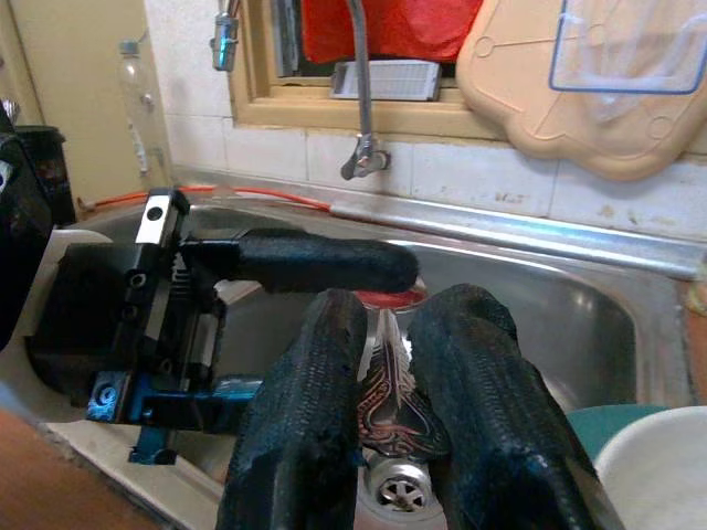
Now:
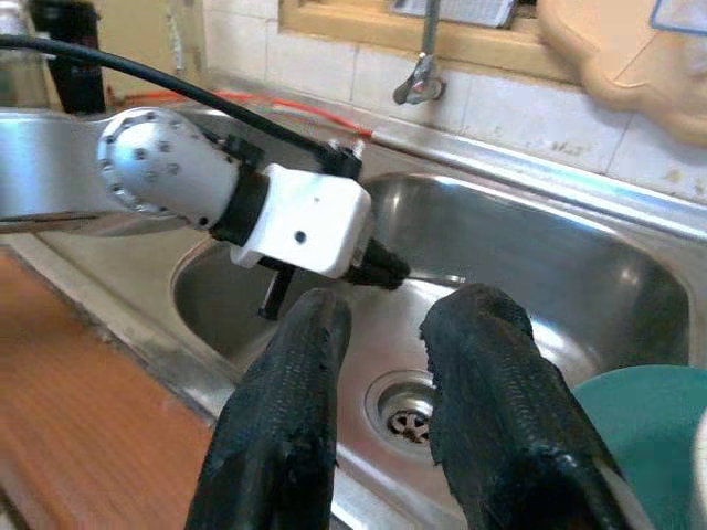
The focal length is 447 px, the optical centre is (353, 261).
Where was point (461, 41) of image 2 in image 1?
[397, 115]
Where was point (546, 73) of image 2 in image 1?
[476, 134]
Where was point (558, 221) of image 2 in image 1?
[510, 268]
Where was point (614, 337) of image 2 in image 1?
[583, 372]
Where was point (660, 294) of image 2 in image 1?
[612, 325]
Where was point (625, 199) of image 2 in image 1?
[570, 237]
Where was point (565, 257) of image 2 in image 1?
[523, 301]
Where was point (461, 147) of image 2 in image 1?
[413, 209]
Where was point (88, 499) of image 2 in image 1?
out of view
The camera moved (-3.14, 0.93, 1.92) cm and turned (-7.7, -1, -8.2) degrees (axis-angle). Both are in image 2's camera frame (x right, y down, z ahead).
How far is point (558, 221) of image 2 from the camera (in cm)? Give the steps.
In image 1: (510, 268)
Lens distortion: small
With the camera's turn undone = (510, 268) rotated by (7.7, 1, 8.2) degrees = (521, 231)
Parallax in x = 521 − 558 = -37 px
Pixels from centre = 521 − 353 = 168 px
Depth = (focal length × move right − pixels from centre × move ahead) / parallax = (447 × (-3.14) − 168 × 1.92) / (-37) = (-1403.58 − 322.56) / (-37) = -1726.14 / (-37) = 46.7 cm
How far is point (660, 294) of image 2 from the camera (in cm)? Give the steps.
In image 1: (612, 325)
Lens distortion: small
With the camera's turn undone = (612, 325) rotated by (7.7, 1, 8.2) degrees = (611, 302)
Parallax in x = 611 − 660 = -49 px
Pixels from centre = 611 − 353 = 258 px
Depth = (focal length × move right − pixels from centre × move ahead) / parallax = (447 × (-3.14) − 258 × 1.92) / (-49) = (-1403.58 − 495.36) / (-49) = -1898.94 / (-49) = 38.8 cm
